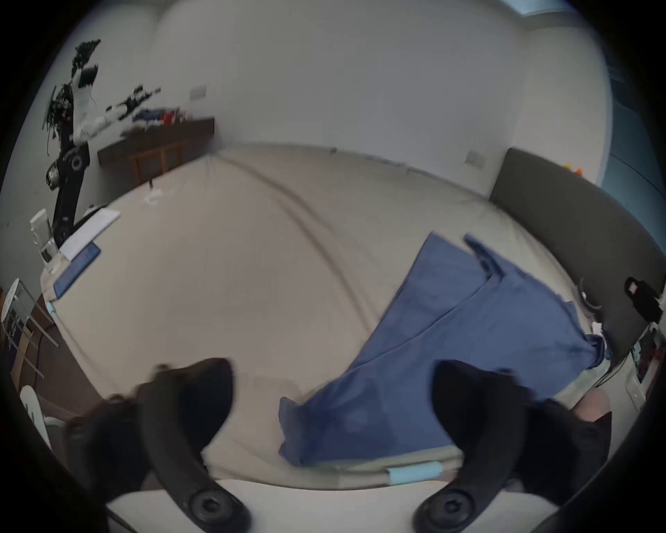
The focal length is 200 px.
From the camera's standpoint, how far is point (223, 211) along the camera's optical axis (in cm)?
37.3

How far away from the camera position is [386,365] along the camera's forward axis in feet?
0.597

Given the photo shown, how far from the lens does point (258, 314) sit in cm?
20.9

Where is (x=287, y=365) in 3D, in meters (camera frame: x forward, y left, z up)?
(0.171, 0.044, -0.094)

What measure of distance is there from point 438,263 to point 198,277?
0.401m

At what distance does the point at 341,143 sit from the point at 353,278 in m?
1.242

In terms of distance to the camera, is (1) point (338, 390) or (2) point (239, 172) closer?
(1) point (338, 390)

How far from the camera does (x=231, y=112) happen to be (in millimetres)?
1027

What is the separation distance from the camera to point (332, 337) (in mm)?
202

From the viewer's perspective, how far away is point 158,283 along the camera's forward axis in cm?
20.7

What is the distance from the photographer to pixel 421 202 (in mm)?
621

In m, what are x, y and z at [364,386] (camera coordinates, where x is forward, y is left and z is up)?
(0.164, -0.029, -0.113)

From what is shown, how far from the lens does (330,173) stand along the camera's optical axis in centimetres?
69.4

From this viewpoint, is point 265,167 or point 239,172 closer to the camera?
point 239,172

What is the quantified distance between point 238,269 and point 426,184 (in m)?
0.989

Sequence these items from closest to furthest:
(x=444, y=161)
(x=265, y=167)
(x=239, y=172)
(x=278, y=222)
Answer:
(x=278, y=222) < (x=239, y=172) < (x=265, y=167) < (x=444, y=161)

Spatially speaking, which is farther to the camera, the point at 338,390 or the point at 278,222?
the point at 278,222

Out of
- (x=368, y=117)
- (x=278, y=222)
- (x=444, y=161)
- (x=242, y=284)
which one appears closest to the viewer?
(x=242, y=284)

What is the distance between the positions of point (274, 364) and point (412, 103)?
4.919ft

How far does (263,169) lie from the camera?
2.104ft

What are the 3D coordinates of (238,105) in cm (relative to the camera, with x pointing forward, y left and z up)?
(99.7, 68.3, 116.5)

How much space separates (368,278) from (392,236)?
0.151 meters

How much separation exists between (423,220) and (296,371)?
1.593 feet
